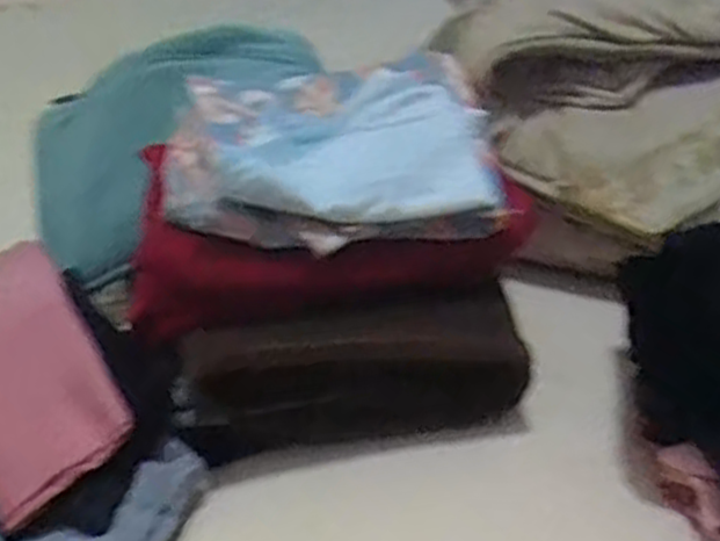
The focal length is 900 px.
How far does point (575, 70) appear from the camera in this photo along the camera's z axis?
2.415 feet

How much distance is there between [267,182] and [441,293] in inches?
5.65

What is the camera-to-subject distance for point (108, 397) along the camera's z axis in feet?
1.949

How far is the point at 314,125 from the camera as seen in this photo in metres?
0.658

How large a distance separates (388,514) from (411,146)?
0.249m

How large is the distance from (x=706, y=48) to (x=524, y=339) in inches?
11.19

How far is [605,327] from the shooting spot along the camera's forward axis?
28.57 inches

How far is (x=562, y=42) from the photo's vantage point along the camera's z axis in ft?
2.384

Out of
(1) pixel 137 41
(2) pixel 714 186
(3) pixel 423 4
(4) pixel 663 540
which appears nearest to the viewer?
(4) pixel 663 540

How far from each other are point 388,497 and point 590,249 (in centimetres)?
28.2

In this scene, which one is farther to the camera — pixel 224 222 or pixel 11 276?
pixel 11 276

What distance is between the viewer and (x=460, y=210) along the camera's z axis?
592 millimetres

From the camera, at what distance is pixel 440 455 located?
24.61 inches

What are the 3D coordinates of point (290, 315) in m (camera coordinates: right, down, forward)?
(-0.046, 0.029, 0.587)

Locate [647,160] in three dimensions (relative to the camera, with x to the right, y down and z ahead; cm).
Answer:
(22.8, -8.7, 72.2)

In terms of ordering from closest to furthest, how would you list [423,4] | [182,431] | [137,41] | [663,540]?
[663,540]
[182,431]
[423,4]
[137,41]

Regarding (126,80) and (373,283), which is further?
(126,80)

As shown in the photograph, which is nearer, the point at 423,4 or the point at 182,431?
the point at 182,431

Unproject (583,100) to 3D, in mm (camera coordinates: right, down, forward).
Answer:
(183, -139, 745)

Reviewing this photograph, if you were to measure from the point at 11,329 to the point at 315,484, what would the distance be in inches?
9.70

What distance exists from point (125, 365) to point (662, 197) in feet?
1.441

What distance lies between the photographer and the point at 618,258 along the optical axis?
2.431ft

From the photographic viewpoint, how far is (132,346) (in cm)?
69.3
